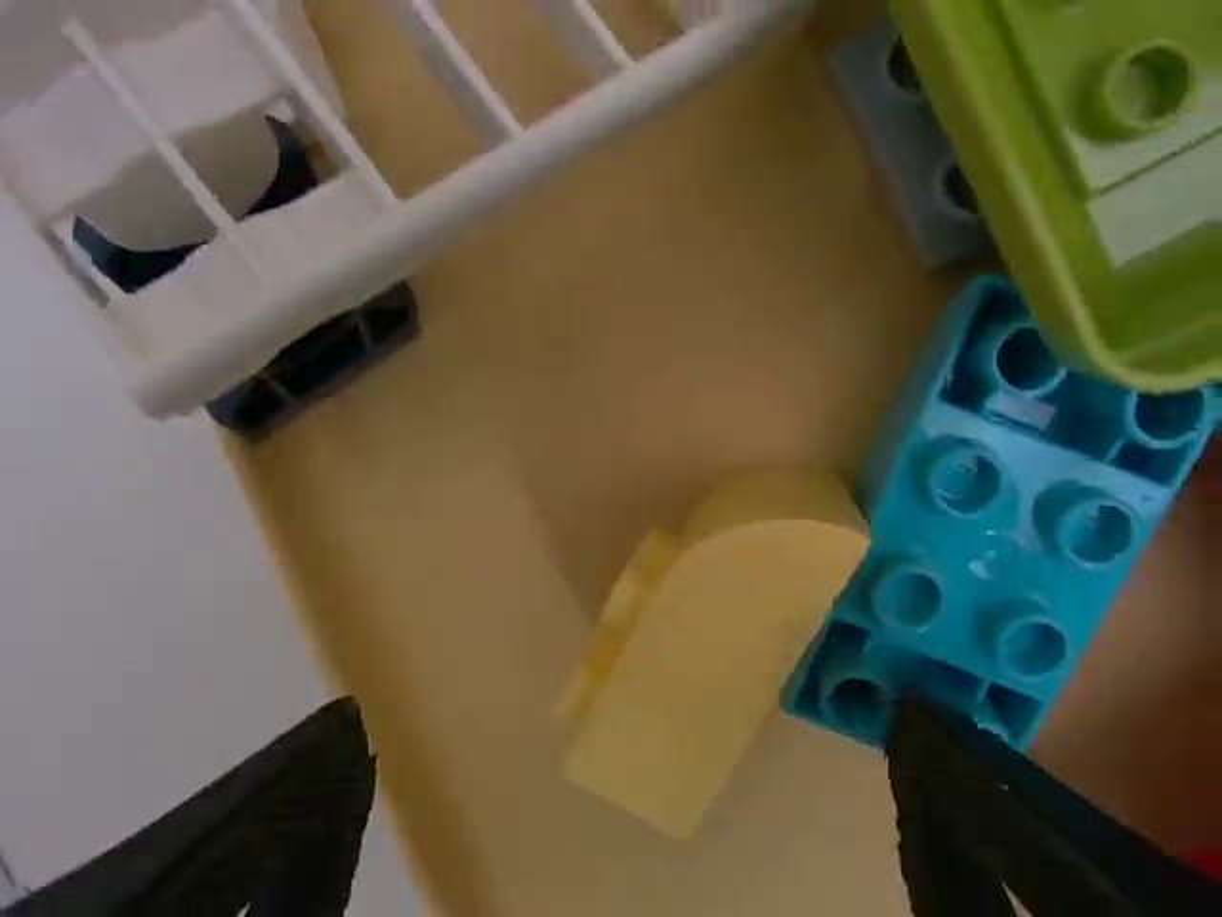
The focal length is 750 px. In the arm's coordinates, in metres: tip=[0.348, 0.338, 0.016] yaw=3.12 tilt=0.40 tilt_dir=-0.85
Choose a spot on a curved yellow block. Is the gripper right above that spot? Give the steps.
Curved yellow block: at (711, 660)
Going straight down, the gripper lands at: (643, 714)
Gap right in the picture ≈ 0.010 m
Gap up in the picture ≈ 0.009 m
Picture right, in the arm's axes = (cos(yaw), sin(yaw)) = (cos(3.12), sin(3.12)) = (-1.000, 0.022)
Picture up, in the arm's axes = (-sin(yaw), cos(yaw)) = (-0.022, -1.000)
Move = gap right × picture right + gap up × picture up = 0.010 × (-1.000, 0.022) + 0.009 × (-0.022, -1.000) = (-0.010, -0.009) m
Target = tip + move = (0.348, 0.338) + (-0.010, -0.009) = (0.338, 0.329) m
Distance to move = √((-0.010)² + (-0.009)²) = 0.013 m
Lined up (within 0.02 m)? 0.013 < 0.02, so yes
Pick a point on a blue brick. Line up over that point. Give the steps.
Blue brick: at (1011, 518)
Going straight down, the gripper lands at: (643, 714)
Gap right in the picture ≈ 0.046 m
Gap up in the picture ≈ 0.026 m
Picture right, in the arm's axes = (cos(yaw), sin(yaw)) = (cos(3.12), sin(3.12)) = (-1.000, 0.022)
Picture up, in the arm's axes = (-sin(yaw), cos(yaw)) = (-0.022, -1.000)
Move = gap right × picture right + gap up × picture up = 0.046 × (-1.000, 0.022) + 0.026 × (-0.022, -1.000) = (-0.047, -0.025) m
Target = tip + move = (0.348, 0.338) + (-0.047, -0.025) = (0.301, 0.313) m
Distance to move = √((-0.047)² + (-0.025)²) = 0.053 m
Already lined up (within 0.02 m)? 0.053 ≥ 0.02, so no
